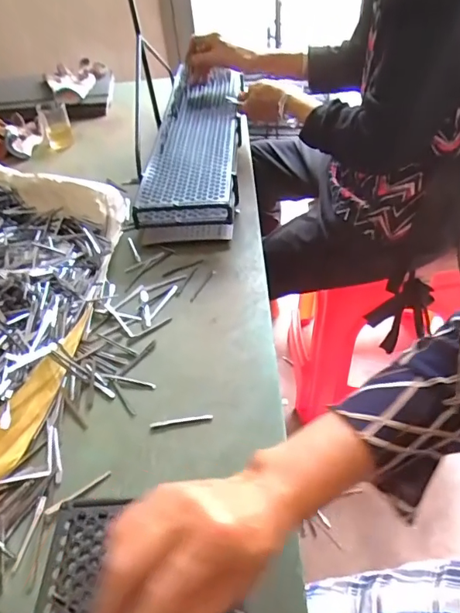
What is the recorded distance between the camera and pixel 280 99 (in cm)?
84.0

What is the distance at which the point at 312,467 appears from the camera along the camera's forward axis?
30.8cm

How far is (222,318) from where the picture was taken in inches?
24.74

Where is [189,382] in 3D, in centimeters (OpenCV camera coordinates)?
(-4.7, 8.8, 55.8)

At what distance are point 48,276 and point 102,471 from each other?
0.331m

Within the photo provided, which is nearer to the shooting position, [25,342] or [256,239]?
[25,342]

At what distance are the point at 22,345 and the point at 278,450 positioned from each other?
1.160 feet

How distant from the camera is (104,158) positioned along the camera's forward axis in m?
1.019

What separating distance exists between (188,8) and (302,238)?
187.3cm

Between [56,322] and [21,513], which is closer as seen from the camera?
[21,513]

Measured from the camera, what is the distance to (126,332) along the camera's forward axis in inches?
25.10

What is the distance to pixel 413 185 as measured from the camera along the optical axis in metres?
0.737

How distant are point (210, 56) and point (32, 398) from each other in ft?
2.669

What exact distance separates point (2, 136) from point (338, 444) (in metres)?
1.076

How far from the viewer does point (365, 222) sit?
0.788m

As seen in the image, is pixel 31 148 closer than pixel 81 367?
No

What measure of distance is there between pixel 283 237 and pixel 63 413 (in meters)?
0.506

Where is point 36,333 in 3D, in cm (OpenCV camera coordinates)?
(-22.9, 3.2, 57.2)

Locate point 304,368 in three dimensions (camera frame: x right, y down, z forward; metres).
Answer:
(0.181, 0.151, 1.167)

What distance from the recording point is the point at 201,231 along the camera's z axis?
75.2cm

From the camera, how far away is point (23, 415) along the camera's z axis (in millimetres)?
512

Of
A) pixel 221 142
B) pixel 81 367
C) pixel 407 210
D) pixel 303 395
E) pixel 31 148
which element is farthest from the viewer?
pixel 303 395

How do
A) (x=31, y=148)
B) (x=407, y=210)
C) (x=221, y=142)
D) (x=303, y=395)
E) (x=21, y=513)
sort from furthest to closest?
(x=303, y=395) > (x=31, y=148) > (x=221, y=142) > (x=407, y=210) > (x=21, y=513)
